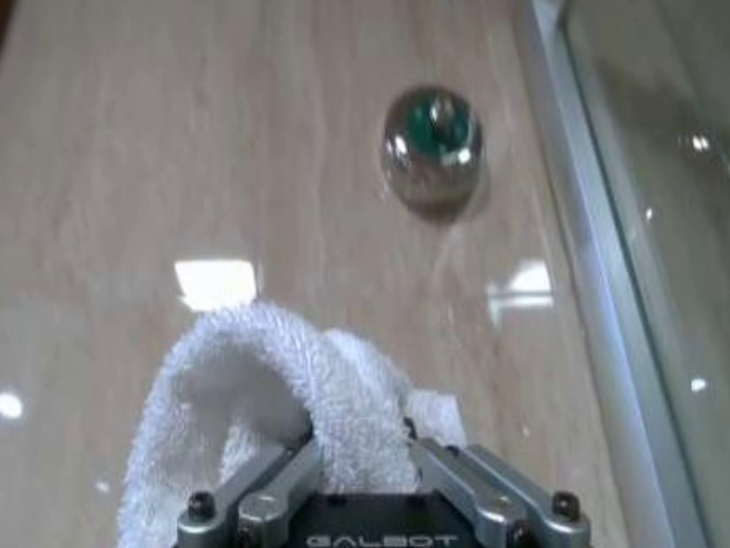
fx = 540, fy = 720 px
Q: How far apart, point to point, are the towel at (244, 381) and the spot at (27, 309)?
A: Around 25.9 centimeters.
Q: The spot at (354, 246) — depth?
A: Around 39.2 centimeters.
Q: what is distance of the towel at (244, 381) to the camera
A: Around 17.7 centimeters.
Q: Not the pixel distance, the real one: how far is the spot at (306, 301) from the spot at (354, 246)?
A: Around 4.8 centimeters.
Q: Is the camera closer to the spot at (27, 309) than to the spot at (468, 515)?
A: No.
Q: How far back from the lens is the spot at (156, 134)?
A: Around 41.7 centimeters.
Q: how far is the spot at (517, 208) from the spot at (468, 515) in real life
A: Around 30.3 centimeters.
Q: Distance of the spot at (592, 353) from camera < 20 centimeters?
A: No.
